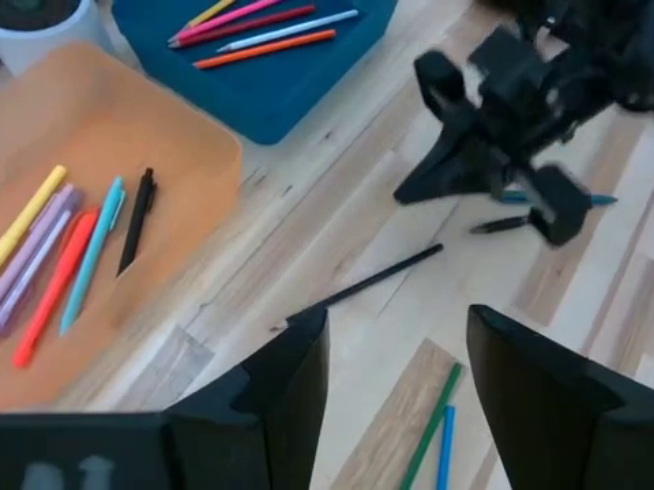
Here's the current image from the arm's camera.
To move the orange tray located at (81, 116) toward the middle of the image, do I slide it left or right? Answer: right
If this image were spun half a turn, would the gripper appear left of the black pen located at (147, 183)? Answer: yes
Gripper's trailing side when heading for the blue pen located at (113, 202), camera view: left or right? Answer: right
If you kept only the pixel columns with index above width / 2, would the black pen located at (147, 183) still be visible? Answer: no
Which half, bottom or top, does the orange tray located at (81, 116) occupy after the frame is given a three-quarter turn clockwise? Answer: bottom
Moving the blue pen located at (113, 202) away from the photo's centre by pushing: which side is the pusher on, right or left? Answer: right
